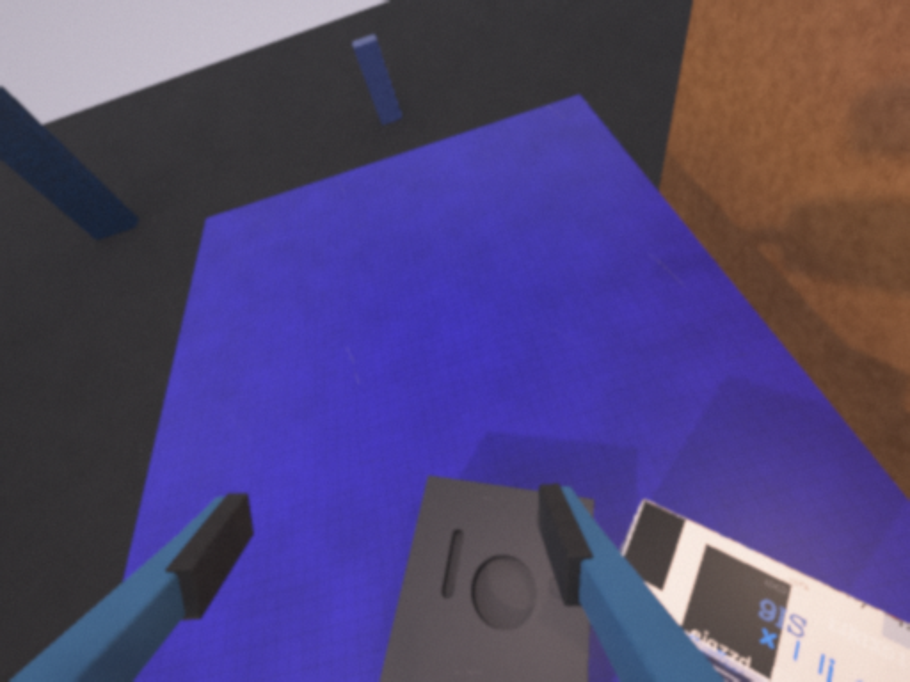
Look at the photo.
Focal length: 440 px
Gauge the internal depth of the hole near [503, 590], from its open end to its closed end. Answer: ~0.6 inches
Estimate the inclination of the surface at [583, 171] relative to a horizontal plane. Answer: ~0 degrees
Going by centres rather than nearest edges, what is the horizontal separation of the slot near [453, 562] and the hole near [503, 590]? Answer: ~1.6 inches
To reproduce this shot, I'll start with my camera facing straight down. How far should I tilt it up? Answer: ~37 degrees
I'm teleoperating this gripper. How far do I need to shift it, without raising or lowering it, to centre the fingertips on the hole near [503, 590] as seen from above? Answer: ~0.1 inches
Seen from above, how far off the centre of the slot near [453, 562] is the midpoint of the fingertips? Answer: ~1.5 inches
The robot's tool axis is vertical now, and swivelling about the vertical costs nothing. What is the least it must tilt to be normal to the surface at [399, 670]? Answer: ~0 degrees
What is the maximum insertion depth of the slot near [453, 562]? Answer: ~0.4 inches
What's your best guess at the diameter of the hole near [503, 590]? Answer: ~1.8 inches
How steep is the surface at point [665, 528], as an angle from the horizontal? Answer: ~0 degrees
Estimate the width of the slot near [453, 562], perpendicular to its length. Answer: ~0.4 inches
